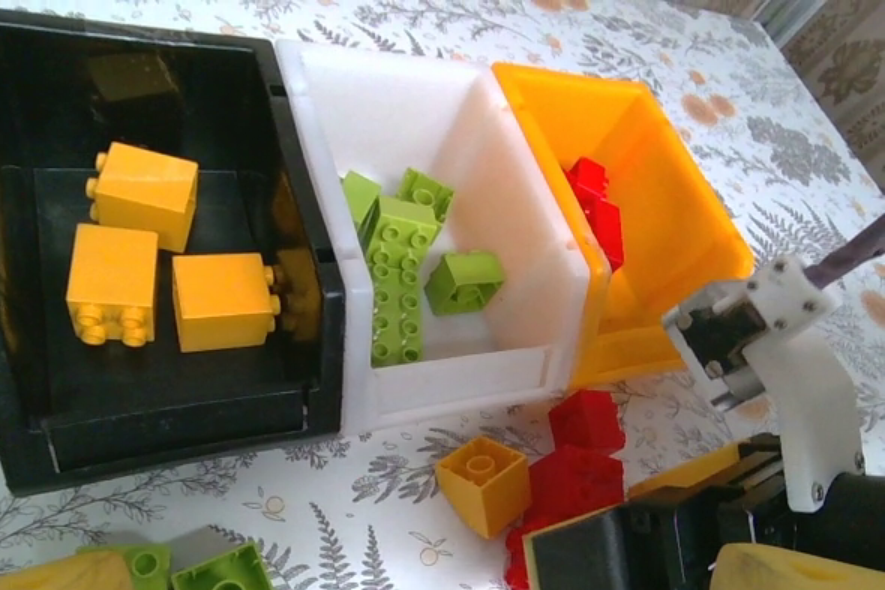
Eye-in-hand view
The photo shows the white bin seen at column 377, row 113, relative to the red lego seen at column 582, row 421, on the left.
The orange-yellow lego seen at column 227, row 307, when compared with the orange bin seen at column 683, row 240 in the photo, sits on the left.
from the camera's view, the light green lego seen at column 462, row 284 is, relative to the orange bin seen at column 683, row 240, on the left.
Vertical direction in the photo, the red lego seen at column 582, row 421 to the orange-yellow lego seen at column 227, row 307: up.
